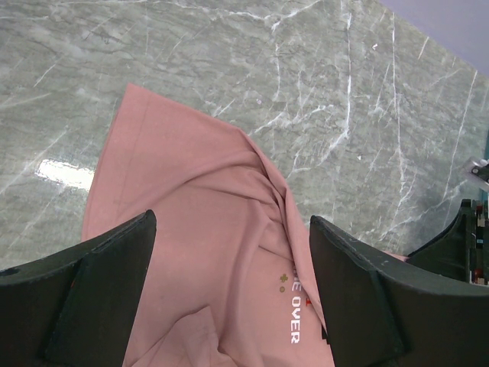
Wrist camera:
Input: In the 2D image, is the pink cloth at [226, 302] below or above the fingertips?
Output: The pink cloth at [226, 302] appears below the fingertips in the 2D image.
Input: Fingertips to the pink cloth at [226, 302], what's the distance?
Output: It's 22.0 centimetres.
